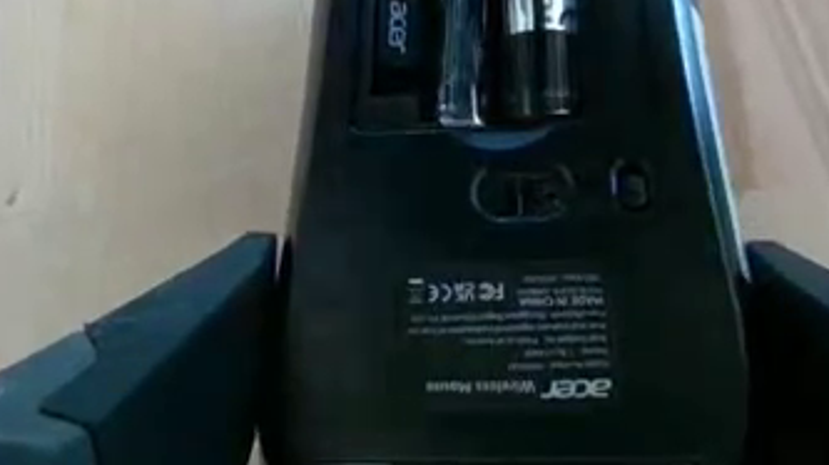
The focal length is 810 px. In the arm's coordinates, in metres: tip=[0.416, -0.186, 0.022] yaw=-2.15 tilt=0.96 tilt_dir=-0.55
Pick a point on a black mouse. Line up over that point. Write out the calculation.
Black mouse: pixel (506, 297)
Going straight down, the gripper lands at: (507, 272)
Gap right in the image ≈ -0.001 m
Gap up in the image ≈ -0.011 m
Image right, in the arm's axes = (cos(yaw), sin(yaw)) = (cos(-2.15), sin(-2.15)) = (-0.547, -0.837)
Image up, in the arm's axes = (-sin(yaw), cos(yaw)) = (0.837, -0.547)
Move = gap right × image right + gap up × image up = -0.001 × (-0.547, -0.837) + (-0.011) × (0.837, -0.547) = (-0.009, 0.007) m
Target = tip + move = (0.416, -0.186) + (-0.009, 0.007) = (0.407, -0.179) m
Distance to move = √((-0.009)² + 0.007²) = 0.011 m
Lined up before moving (within 0.02 m)? 0.011 < 0.02, so yes
